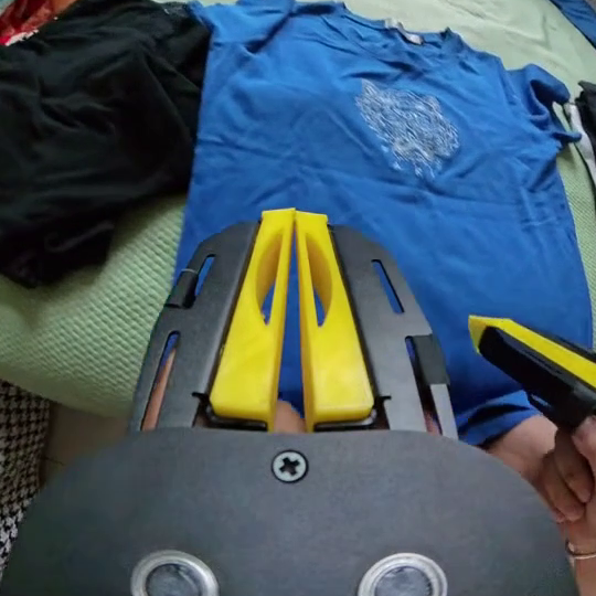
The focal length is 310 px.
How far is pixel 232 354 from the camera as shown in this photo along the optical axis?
0.078 metres

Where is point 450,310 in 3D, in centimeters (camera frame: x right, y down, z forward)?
(16.2, 1.8, 30.9)

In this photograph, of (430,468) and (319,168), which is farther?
(319,168)

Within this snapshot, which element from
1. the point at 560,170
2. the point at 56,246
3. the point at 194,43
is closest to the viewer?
the point at 56,246

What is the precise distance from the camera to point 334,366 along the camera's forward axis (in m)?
0.076

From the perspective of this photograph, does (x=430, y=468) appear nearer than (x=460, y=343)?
Yes

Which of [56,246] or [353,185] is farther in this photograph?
[353,185]

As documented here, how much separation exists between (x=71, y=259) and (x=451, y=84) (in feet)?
1.943

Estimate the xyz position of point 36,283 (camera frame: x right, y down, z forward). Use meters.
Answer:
(-0.255, -0.001, 0.240)

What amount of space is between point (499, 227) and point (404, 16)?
47.8cm

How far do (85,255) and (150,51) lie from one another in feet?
0.765

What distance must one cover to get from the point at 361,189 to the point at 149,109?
0.812ft

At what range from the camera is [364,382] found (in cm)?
7.4

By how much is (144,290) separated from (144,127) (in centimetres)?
16.8

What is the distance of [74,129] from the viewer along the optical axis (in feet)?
0.791

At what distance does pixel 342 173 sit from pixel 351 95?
0.406 ft

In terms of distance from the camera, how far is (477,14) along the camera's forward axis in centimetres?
51.4

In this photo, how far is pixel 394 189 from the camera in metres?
0.331

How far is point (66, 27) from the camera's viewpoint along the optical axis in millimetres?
286

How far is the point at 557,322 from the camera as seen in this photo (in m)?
0.324

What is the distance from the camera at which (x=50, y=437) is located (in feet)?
2.389

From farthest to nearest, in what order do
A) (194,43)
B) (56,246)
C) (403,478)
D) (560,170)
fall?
(560,170) > (194,43) > (56,246) > (403,478)

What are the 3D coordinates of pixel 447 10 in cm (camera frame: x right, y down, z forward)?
(37.3, -66.3, 47.1)
